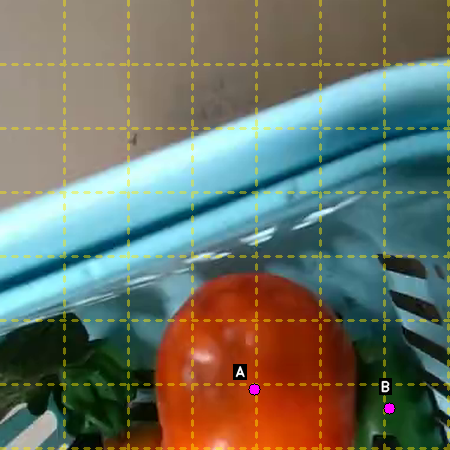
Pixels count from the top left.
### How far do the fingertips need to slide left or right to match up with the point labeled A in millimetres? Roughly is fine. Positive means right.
5

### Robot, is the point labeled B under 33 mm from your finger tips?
No

